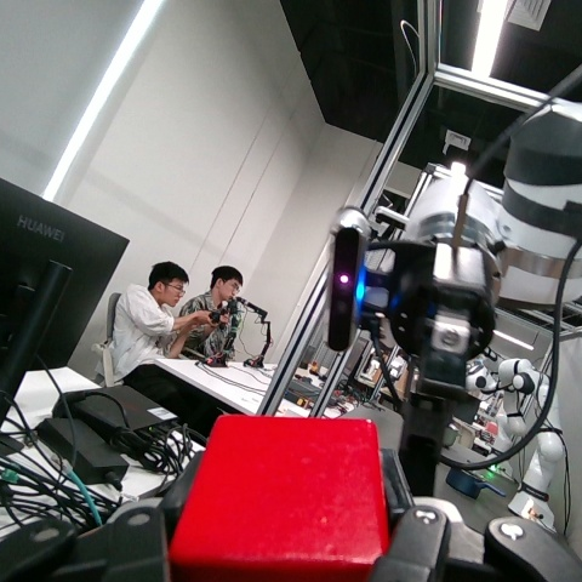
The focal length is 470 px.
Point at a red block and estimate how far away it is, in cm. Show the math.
Position in the image: (286, 503)
Edges: (188, 498), (383, 498)
Size in the image = 383 - 188 = 195 px
True size ≈ 4.9 cm
Distance = focal length * true size / size in the image = 470 * 4.9 / 195 = 11.8 cm
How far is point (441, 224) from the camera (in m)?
0.416
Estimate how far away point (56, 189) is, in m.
2.494
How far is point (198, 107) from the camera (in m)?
3.298
